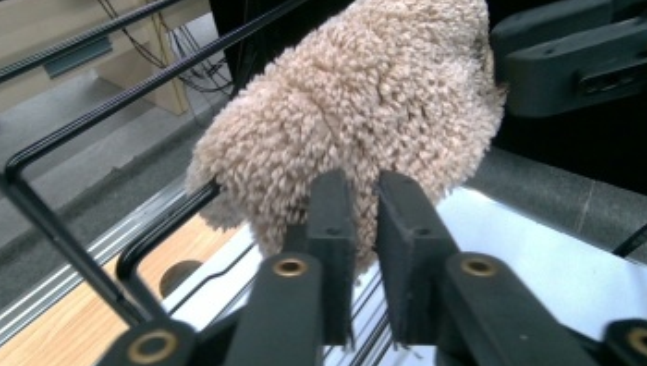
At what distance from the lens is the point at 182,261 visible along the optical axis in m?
0.409

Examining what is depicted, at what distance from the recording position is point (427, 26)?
0.474 feet

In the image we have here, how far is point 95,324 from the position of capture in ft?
1.211

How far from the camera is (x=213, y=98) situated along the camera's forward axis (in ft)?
5.561

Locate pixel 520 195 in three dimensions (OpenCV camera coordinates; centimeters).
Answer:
(61.5, 3.7, 125.4)

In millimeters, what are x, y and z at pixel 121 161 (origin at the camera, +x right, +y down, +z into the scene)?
(-728, -77, 1432)

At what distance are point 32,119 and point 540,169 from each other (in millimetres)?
1946

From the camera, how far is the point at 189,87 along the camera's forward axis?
5.739 feet

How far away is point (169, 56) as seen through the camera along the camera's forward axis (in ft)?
4.786

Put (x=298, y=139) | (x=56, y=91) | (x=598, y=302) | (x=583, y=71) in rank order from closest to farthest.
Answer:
(x=298, y=139), (x=583, y=71), (x=598, y=302), (x=56, y=91)

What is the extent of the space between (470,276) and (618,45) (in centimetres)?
10.7

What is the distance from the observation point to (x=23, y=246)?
117.9 cm

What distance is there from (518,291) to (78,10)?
1.435 m

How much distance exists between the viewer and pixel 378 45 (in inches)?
5.30

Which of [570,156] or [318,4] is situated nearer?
[570,156]

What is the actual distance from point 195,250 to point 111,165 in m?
1.180

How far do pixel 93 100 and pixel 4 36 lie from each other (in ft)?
2.215

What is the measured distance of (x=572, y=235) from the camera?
111.0cm

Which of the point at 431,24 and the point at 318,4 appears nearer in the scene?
the point at 431,24

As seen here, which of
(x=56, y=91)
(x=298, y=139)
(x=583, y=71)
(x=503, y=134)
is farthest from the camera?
(x=56, y=91)

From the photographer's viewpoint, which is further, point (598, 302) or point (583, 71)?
point (598, 302)

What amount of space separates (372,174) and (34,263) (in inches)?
53.13

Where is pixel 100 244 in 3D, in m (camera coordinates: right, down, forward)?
(-0.656, 0.182, 1.172)
